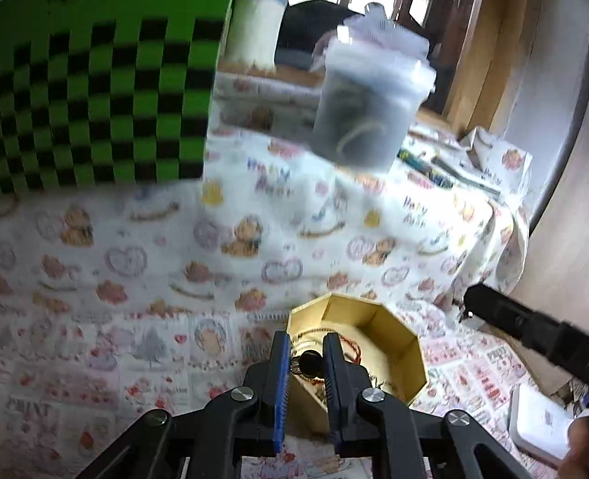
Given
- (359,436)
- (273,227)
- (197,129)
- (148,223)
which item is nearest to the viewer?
(359,436)

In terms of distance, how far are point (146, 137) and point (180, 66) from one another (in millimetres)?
41

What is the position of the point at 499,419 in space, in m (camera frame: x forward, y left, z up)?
(0.194, -0.219, -0.185)

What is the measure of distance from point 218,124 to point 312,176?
4.59 inches

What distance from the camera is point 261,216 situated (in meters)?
0.206

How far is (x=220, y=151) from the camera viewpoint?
0.194 m

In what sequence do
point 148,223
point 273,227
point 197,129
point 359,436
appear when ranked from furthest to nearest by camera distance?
point 273,227
point 148,223
point 197,129
point 359,436

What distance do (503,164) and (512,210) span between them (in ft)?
0.247

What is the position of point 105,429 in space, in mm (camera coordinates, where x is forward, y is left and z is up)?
(132, 137, -129)

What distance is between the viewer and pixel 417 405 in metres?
0.202

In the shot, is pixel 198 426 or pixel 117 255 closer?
pixel 198 426

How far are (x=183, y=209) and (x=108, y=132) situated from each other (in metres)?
0.078

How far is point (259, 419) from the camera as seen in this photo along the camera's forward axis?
6.8 centimetres

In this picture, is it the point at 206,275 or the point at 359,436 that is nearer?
the point at 359,436

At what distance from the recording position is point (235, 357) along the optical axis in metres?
0.216

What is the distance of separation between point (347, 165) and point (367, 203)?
0.035 metres

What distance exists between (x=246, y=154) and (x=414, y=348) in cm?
21.2

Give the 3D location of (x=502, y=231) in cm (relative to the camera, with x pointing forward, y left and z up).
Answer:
(28.6, -26.1, 1.7)

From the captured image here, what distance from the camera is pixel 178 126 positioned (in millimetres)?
130

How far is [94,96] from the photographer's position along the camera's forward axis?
10.2cm

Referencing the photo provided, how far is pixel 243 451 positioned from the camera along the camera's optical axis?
0.196 feet

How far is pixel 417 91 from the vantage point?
18.6cm

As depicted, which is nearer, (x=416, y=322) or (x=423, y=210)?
(x=423, y=210)
